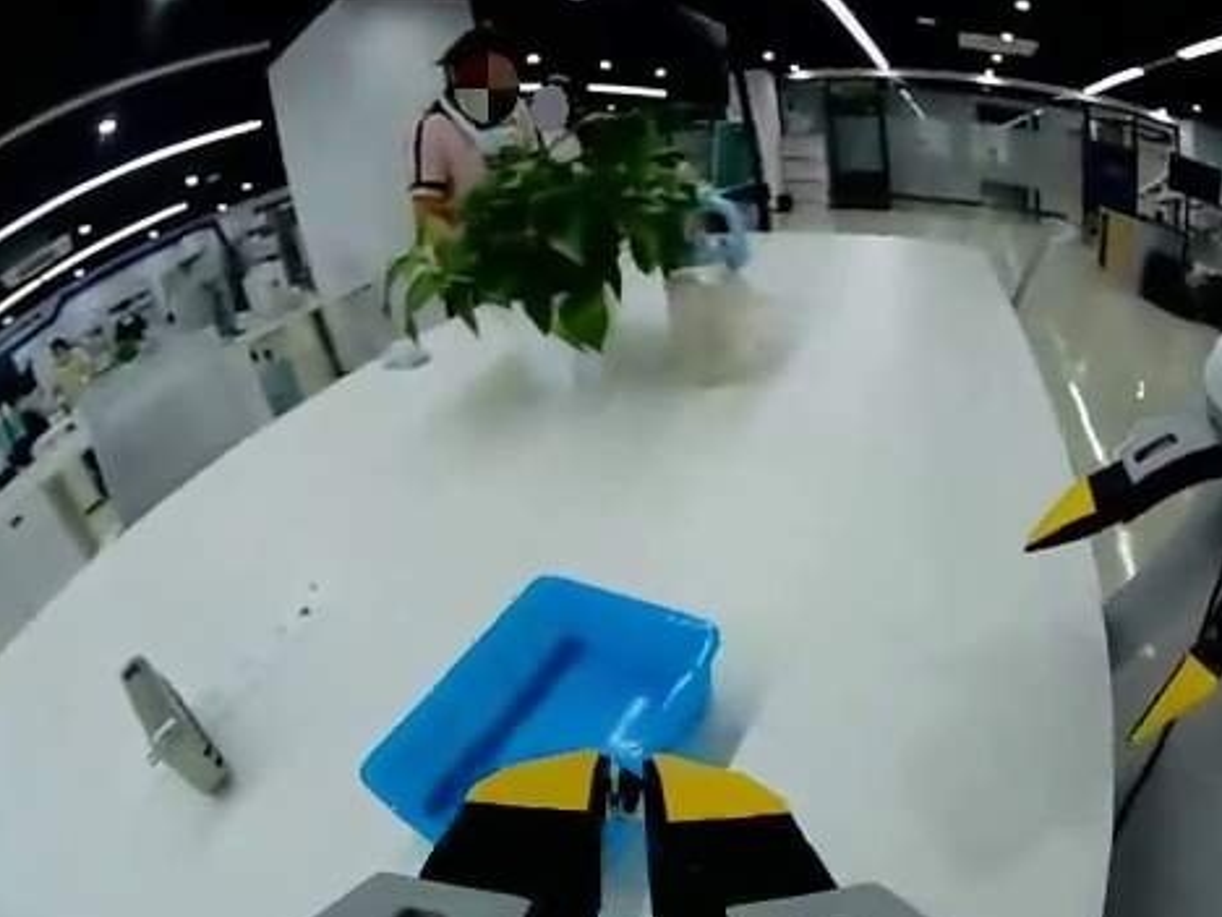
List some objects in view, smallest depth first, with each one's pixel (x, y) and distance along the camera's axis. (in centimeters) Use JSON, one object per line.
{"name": "blue plastic tray", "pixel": [570, 664], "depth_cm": 33.2}
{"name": "green potted plant", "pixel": [547, 236], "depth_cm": 52.2}

